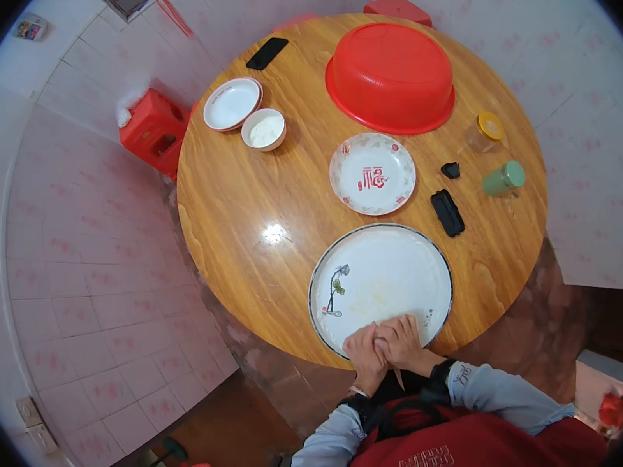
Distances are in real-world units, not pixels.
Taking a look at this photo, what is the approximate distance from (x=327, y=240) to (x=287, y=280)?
141mm

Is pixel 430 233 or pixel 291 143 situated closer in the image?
pixel 430 233

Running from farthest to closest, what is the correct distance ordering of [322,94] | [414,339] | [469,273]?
1. [322,94]
2. [469,273]
3. [414,339]

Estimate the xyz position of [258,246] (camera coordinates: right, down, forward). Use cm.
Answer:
(-13.5, 3.4, 60.2)

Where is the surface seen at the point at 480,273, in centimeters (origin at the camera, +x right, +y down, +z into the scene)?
(44.2, 10.4, 51.1)

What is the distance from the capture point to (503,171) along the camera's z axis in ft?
1.36

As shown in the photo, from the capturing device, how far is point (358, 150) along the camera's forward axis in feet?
1.85

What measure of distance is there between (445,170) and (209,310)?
4.766 ft

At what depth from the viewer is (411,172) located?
1.711ft

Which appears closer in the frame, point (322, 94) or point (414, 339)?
point (414, 339)

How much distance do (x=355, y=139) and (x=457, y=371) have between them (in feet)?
1.82

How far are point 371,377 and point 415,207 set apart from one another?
40.2cm

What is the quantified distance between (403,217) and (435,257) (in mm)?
124

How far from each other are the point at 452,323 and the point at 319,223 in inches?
17.10

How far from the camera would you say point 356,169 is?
56.7cm

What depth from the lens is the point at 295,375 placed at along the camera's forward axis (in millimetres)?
1282

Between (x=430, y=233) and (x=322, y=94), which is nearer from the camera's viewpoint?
(x=430, y=233)

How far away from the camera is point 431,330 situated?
0.50 metres

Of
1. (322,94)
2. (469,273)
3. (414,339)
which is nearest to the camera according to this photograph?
(414,339)

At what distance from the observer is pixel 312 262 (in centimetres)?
57.8

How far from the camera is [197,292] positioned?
1413mm

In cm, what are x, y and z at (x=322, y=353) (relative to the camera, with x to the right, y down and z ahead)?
(2.6, 30.6, 55.7)

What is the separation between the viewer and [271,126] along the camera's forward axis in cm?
58.0
